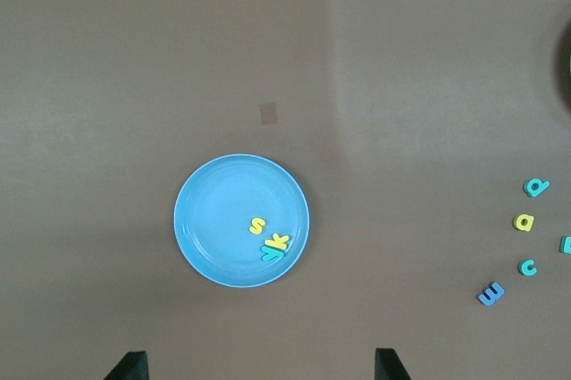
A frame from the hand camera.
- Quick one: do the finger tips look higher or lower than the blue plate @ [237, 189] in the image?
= lower
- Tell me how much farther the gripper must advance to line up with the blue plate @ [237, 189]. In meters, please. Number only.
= 0.412
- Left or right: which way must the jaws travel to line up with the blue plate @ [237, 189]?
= left
